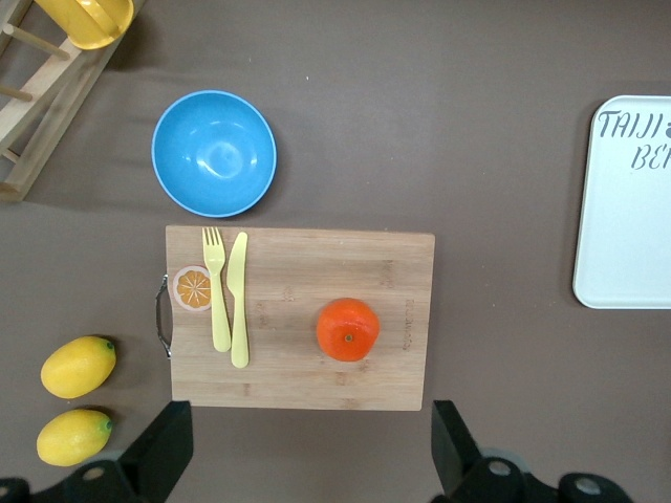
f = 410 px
The camera sees the point at (545, 221) at a depth of 51.0 cm.
The camera is separated from the point at (302, 328) by 51.6 cm.
The camera is separated from the point at (103, 206) by 49.1 cm.
The point at (498, 424) has a depth from the camera of 55.7 cm.
The distance from the camera to the point at (418, 39) is 46.8 cm.
Relative to the camera, the point at (263, 58) sits at a depth of 46.7 cm.
